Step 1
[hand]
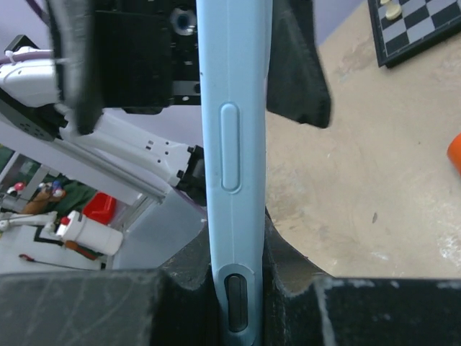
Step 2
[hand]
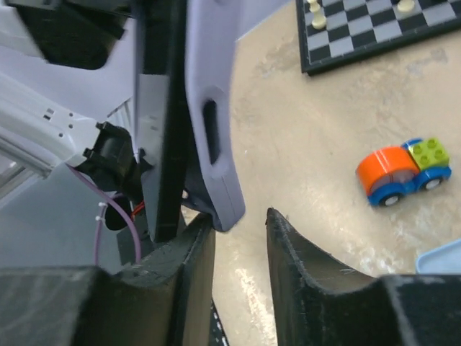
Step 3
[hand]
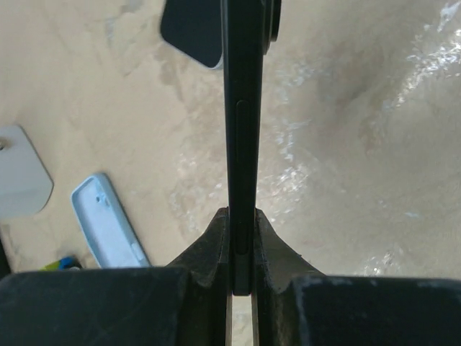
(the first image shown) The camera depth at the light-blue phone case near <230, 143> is 2.5 inches.
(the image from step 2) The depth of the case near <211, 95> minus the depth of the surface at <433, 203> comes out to -10.5 inches.
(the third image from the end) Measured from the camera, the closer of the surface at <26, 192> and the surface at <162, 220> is the surface at <162, 220>.
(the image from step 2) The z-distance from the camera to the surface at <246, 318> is 15.1 inches.
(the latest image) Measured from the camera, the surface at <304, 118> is 8.4 inches away.
